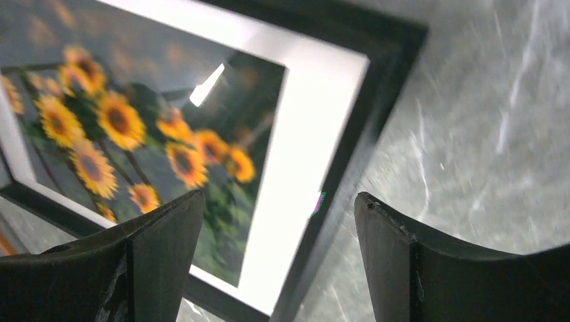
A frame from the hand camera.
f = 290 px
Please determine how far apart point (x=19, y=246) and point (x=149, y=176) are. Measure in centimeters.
The distance is about 44.1 cm.

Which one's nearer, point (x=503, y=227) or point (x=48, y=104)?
It's point (x=503, y=227).

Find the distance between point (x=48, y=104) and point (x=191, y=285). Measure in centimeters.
Roughly 25.2 cm.

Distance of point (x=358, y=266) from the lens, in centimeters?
Estimated at 25.7 cm.

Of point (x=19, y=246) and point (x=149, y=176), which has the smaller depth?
Point (x=149, y=176) is in front.

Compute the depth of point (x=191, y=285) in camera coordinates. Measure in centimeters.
That's 35.0 cm.

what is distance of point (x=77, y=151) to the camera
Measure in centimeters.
31.6 cm, roughly.

